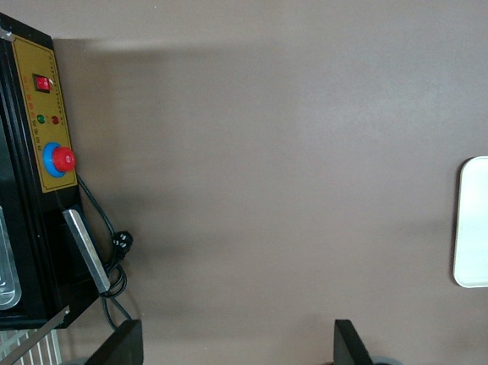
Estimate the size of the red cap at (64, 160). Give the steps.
Actual size ≈ 3.9 cm
Endpoints: (64, 147), (64, 171)
Apparent size = 171 - 147 = 24 px
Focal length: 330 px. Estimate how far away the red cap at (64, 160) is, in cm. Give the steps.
Distance from the camera = focal length · actual size / apparent size = 330 · 3.9 / 24 = 53.6 cm
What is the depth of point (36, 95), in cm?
48.3
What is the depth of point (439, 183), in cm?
61.1
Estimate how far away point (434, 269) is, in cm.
64.9
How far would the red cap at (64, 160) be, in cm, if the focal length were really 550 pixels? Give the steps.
Distance from the camera = focal length · actual size / apparent size = 550 · 3.9 / 24 = 89.4 cm
